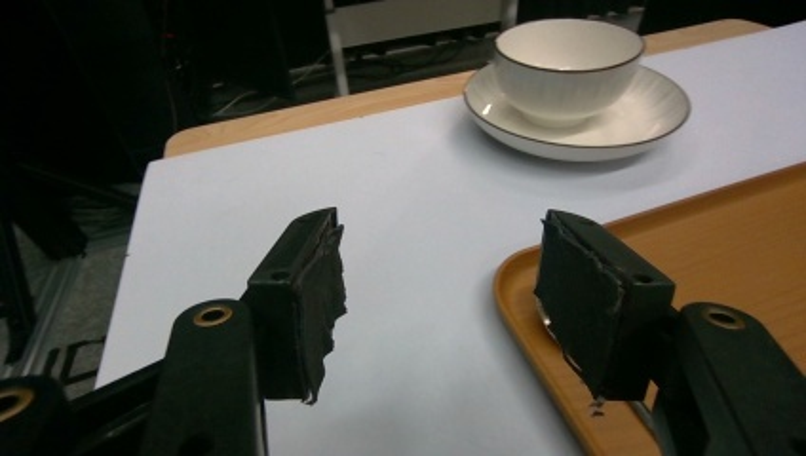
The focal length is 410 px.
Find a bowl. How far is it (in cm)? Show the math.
Pixel: (550, 80)
Edges: (495, 73), (635, 73)
Apparent size = 635 - 495 = 140 px
True size ≈ 10.4 cm
Distance from the camera = focal length * true size / apparent size = 410 * 10.4 / 140 = 30.5 cm
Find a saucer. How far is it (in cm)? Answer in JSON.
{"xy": [626, 132], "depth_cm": 34.9}
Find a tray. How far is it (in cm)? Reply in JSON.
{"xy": [723, 240], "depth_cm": 25.8}
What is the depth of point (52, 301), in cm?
119.4
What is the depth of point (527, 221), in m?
0.29
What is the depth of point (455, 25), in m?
1.80
